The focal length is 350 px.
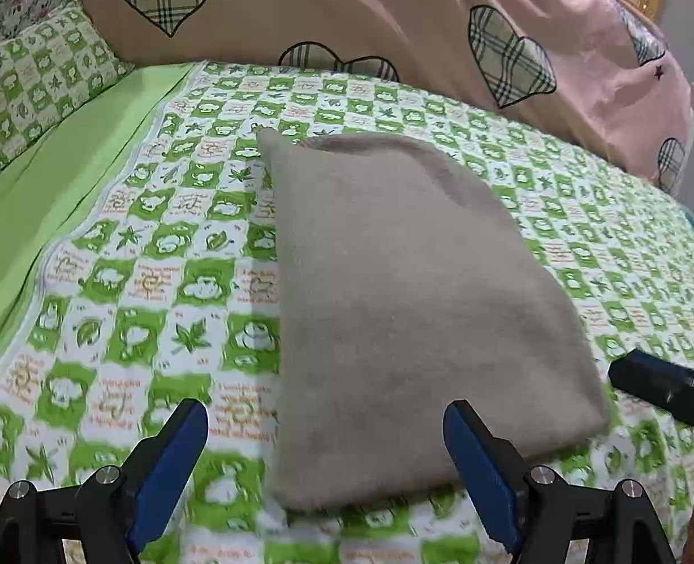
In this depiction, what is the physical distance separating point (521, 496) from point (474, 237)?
0.21 meters

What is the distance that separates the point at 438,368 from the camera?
176 millimetres

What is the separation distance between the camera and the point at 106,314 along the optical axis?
204 millimetres

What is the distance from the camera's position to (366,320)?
173mm

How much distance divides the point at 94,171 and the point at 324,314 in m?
0.34

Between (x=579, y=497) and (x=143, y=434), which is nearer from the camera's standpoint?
(x=579, y=497)

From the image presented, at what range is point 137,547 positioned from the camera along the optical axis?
0.164ft

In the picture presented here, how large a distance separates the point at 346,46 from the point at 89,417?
1.927 feet

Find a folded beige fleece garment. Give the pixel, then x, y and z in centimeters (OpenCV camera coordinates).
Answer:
(405, 297), at (3.2, 0.8, 18.6)

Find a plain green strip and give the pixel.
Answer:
(9, 246)

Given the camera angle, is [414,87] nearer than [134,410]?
No

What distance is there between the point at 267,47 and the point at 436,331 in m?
0.54

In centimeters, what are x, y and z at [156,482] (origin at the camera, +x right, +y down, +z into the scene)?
(-5.0, 5.2, 7.1)

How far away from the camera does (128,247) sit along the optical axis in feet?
0.82

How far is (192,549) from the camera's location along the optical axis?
12.3 centimetres

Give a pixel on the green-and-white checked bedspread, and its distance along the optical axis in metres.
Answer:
[145, 291], 0.225 metres

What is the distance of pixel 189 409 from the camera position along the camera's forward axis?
4.12 inches

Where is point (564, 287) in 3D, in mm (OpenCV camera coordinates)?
(234, 2, 324)

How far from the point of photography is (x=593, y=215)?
0.43 metres

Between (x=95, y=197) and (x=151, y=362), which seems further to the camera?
(x=95, y=197)

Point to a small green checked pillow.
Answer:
[15, 82]
